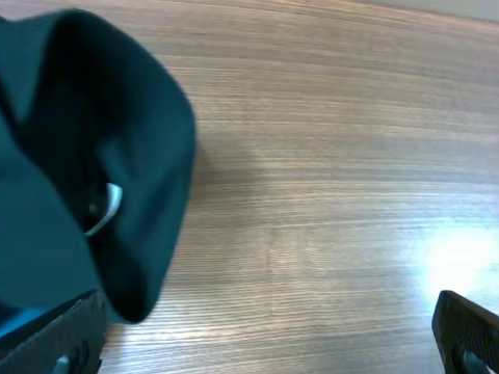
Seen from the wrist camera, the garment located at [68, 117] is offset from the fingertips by four inches left.
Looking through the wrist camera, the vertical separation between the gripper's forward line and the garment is one inch up.
